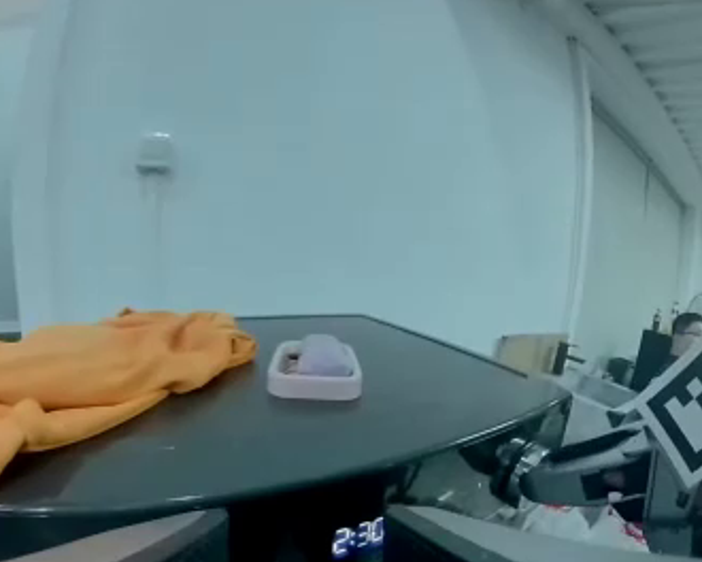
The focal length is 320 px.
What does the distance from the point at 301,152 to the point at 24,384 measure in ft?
2.952

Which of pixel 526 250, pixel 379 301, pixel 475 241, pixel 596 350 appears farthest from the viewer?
pixel 596 350

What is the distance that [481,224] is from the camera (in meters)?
1.254

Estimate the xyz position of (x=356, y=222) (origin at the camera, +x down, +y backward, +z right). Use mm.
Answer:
(-183, -1018, 17)

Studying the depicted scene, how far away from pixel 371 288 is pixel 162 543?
100.5 centimetres

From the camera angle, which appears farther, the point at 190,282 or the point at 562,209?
the point at 562,209

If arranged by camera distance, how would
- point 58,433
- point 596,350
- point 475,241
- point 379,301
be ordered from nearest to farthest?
point 58,433, point 379,301, point 475,241, point 596,350

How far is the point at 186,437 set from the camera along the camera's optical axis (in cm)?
17.6

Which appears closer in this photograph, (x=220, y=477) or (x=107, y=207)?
(x=220, y=477)

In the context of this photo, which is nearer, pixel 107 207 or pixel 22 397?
pixel 22 397

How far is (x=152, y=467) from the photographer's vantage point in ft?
0.462

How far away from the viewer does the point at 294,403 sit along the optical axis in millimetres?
248

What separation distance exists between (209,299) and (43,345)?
25.94 inches

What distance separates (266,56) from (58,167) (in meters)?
0.647

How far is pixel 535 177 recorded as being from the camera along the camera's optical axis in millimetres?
1399

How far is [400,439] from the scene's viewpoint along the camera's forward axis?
0.203m

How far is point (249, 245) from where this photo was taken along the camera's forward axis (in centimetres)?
87.9

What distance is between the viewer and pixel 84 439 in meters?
0.150

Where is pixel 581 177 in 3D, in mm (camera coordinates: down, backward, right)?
(-591, -1587, 1231)

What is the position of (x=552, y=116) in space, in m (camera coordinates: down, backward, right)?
(-0.839, -1.460, 0.989)

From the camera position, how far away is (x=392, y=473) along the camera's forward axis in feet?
0.573

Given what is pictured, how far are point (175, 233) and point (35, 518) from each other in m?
0.807

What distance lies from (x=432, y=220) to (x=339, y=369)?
0.968 meters
